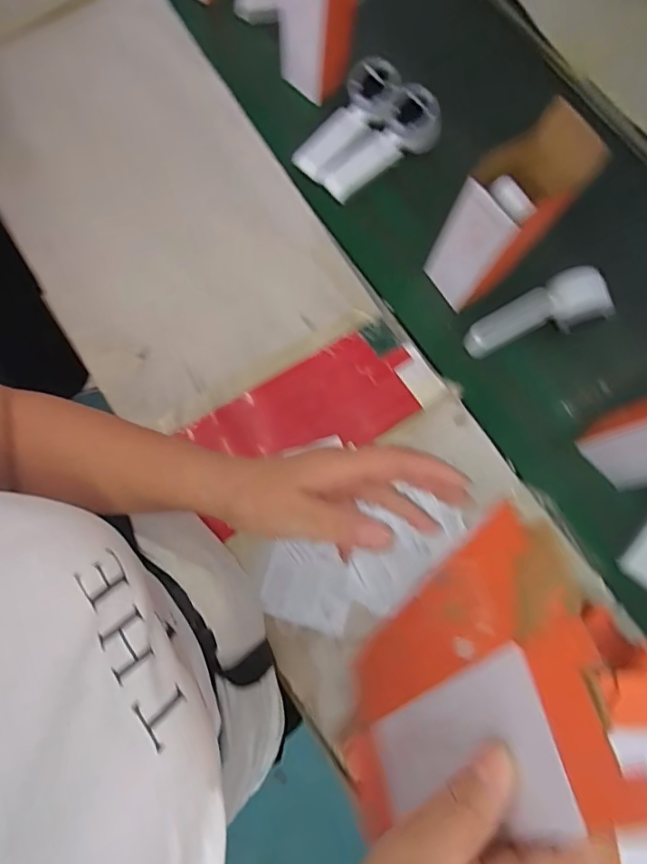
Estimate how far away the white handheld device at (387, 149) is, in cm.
67.6
